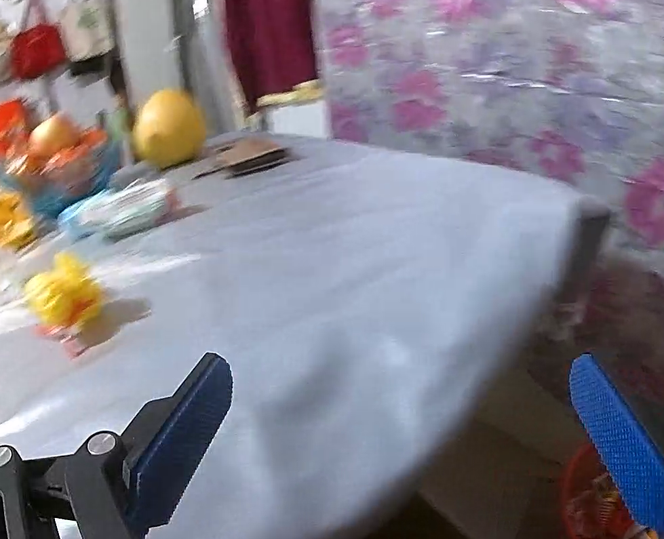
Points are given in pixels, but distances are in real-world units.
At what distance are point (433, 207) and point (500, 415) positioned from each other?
0.739 m

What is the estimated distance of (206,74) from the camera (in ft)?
7.332

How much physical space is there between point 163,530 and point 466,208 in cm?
27.9

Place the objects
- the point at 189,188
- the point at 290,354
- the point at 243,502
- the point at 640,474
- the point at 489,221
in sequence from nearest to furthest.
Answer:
the point at 640,474 → the point at 243,502 → the point at 290,354 → the point at 489,221 → the point at 189,188

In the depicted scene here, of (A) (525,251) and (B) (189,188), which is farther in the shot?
(B) (189,188)

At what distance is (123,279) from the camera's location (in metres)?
0.311

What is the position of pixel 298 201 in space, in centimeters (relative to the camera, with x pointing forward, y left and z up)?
(38.4, 3.2, 6.3)

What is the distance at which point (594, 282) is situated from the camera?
460 mm

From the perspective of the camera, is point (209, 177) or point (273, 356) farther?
point (209, 177)

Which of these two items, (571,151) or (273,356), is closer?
(273,356)

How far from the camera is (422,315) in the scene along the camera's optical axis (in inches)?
8.12

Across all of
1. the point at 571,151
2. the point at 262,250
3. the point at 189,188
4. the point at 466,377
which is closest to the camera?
the point at 466,377

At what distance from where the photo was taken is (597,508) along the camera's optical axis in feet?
1.280

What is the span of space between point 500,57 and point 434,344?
434 mm

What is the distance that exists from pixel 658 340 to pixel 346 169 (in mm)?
430

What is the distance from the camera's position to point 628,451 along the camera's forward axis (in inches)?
2.53

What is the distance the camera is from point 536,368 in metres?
0.616

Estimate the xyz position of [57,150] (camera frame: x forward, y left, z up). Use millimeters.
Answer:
(534, 439, 170)

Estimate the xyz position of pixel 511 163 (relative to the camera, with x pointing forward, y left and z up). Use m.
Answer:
(0.513, -0.239, 0.142)

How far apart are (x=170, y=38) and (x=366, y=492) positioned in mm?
2545

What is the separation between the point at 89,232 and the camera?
42.7 cm

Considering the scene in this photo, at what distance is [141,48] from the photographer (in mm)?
1979

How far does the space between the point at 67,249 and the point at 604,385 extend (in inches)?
19.53
